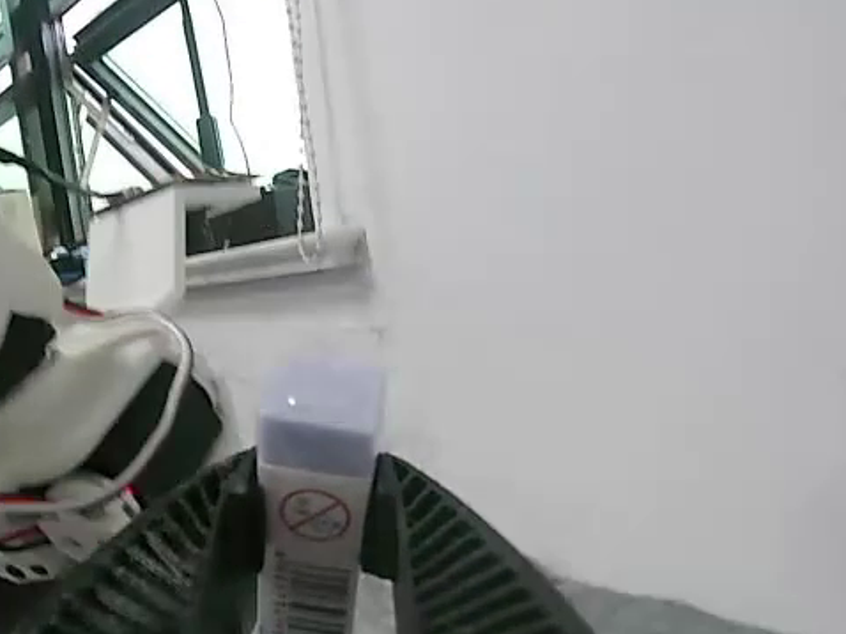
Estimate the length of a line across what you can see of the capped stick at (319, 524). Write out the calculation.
Physical size ~ 1.5 cm
Edges: (268, 520), (364, 528)
Size in pixels = sqrt((364 - 268)**2 + (528 - 520)**2) = 96 px
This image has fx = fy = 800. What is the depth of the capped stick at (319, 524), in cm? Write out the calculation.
Distance = focal length * physical size / size in pixels = 800 * 1.5 / 96 = 12.5 cm
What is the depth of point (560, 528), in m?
0.55
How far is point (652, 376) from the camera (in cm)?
48.2
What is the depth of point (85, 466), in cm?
18.0
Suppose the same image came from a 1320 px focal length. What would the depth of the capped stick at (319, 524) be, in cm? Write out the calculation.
Distance = focal length * physical size / size in pixels = 1320 * 1.5 / 96 = 20.6 cm
